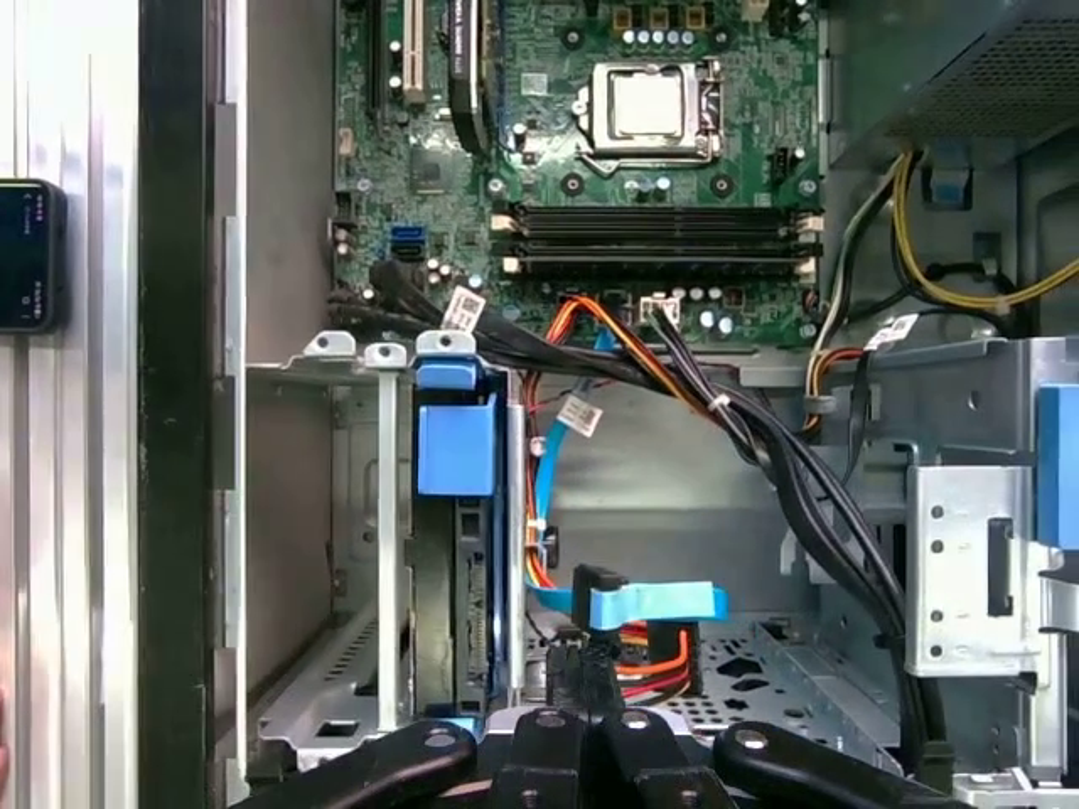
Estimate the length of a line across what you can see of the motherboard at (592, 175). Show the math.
Physical size ≈ 24.2 cm
Edge pixels: (336, 175), (818, 175)
Size in the image = 818 - 336 = 482 px
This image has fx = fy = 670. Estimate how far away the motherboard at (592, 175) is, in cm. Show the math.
Depth = focal length · physical size / size in the image = 670 · 24.2 / 482 = 33.6 cm
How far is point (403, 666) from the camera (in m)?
0.202
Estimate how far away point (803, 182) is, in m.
0.332
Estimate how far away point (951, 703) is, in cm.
21.9
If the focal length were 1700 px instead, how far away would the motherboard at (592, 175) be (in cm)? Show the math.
Depth = focal length · physical size / size in the image = 1700 · 24.2 / 482 = 85.4 cm
